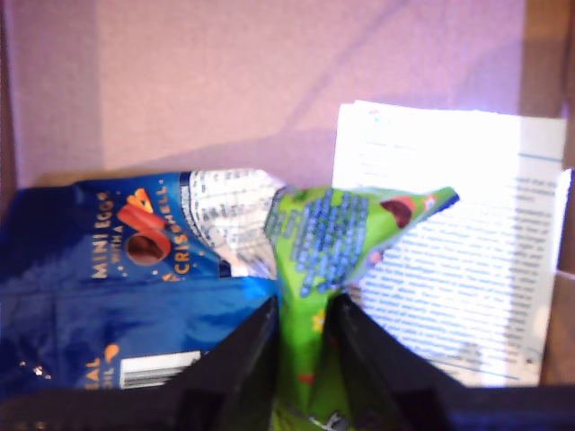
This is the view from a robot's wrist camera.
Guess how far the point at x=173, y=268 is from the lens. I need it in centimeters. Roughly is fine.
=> It's about 15 centimeters away.
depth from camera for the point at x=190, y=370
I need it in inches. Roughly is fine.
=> Estimated at 3 inches.
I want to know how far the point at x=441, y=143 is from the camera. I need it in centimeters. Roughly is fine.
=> About 14 centimeters from the camera.
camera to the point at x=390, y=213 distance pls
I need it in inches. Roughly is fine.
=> Its depth is about 4 inches.
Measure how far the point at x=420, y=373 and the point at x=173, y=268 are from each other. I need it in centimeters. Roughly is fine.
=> Close to 9 centimeters.
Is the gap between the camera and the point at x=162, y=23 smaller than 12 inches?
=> yep
